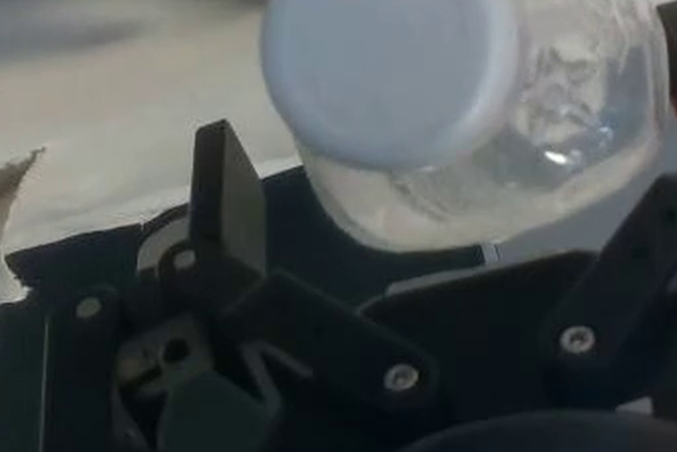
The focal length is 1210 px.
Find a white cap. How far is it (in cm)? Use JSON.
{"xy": [391, 38], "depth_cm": 14.6}
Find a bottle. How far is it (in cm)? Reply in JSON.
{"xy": [466, 80], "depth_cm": 14.4}
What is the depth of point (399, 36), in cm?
14.6
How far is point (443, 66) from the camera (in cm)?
14.5
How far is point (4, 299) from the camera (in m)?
0.468
